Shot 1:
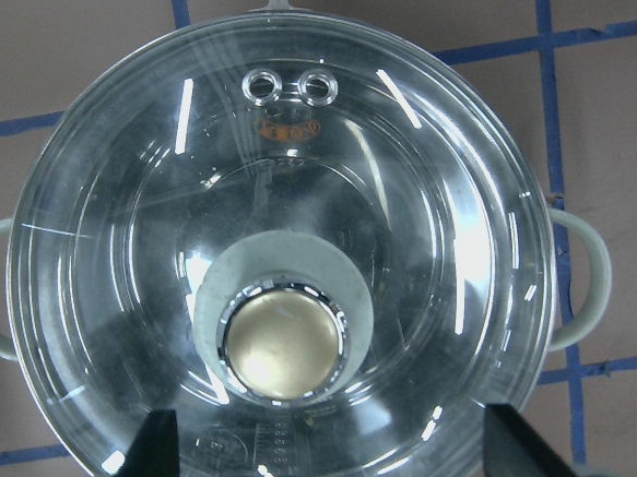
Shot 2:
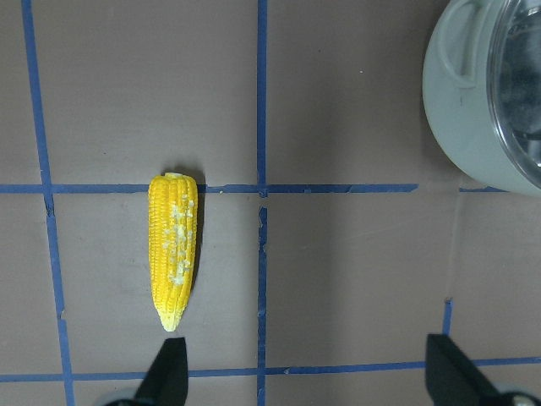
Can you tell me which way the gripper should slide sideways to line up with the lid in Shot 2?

right

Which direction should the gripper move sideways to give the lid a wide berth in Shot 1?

right

